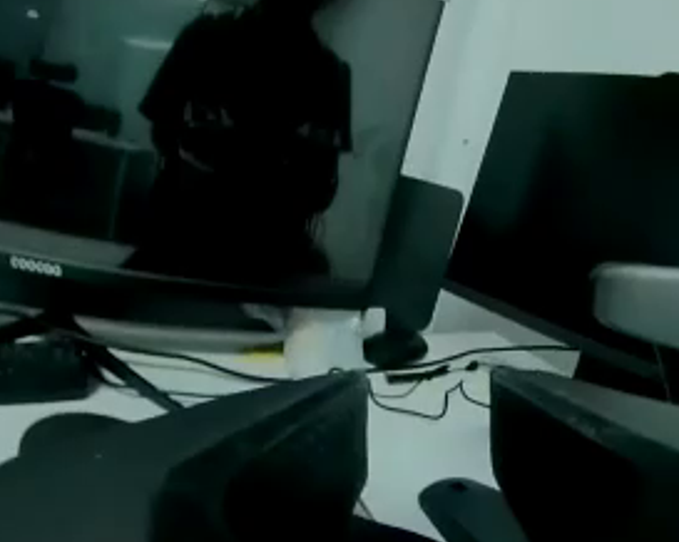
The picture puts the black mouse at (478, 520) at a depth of 25 cm.
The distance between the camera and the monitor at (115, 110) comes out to 27 cm.
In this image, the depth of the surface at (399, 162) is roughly 37 cm.
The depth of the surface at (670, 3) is 43 cm.
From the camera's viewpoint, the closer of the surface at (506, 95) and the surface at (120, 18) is the surface at (120, 18).
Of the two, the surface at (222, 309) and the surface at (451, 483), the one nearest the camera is the surface at (451, 483).
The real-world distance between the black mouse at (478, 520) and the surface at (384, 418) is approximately 16 cm.
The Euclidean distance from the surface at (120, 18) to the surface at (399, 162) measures 28 cm.
